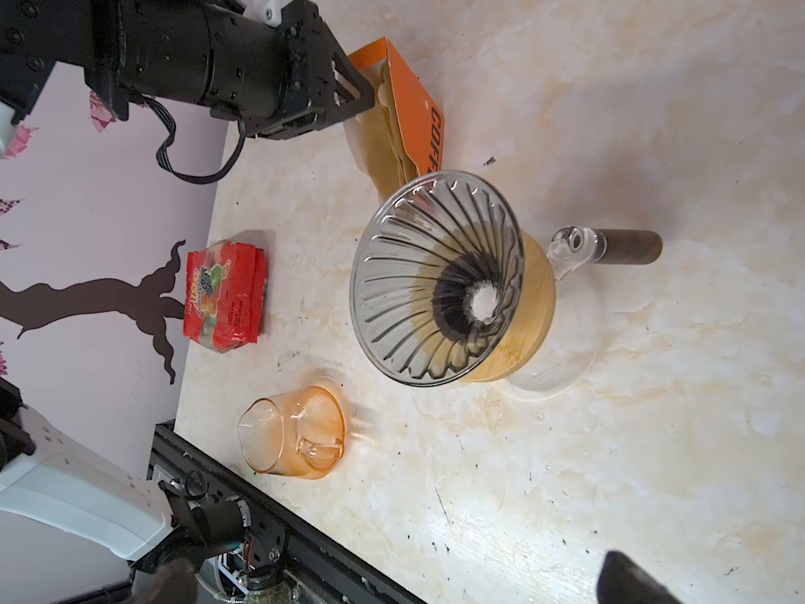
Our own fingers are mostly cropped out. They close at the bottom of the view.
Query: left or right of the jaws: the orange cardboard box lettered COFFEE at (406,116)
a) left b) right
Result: b
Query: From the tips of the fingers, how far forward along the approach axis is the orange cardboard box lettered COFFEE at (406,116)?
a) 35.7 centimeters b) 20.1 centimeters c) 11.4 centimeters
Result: a
